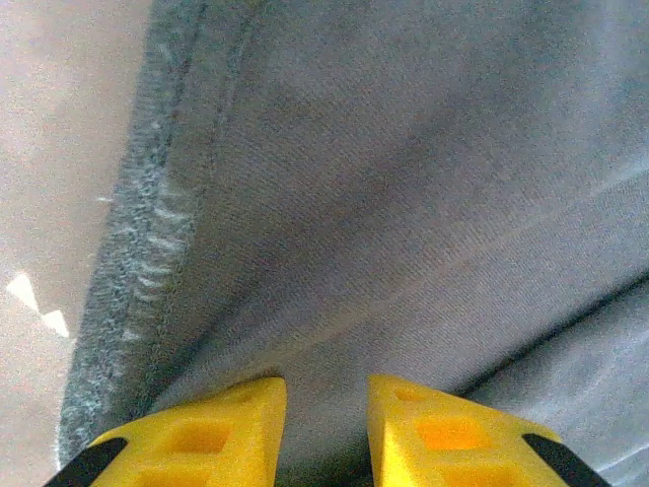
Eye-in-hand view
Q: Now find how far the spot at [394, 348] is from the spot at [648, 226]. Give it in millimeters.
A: About 86 mm.
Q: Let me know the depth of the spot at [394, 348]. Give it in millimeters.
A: About 102 mm.
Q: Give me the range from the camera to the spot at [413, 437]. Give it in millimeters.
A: About 63 mm.
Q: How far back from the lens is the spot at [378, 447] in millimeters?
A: About 80 mm.
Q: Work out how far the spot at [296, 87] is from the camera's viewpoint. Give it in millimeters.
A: About 67 mm.
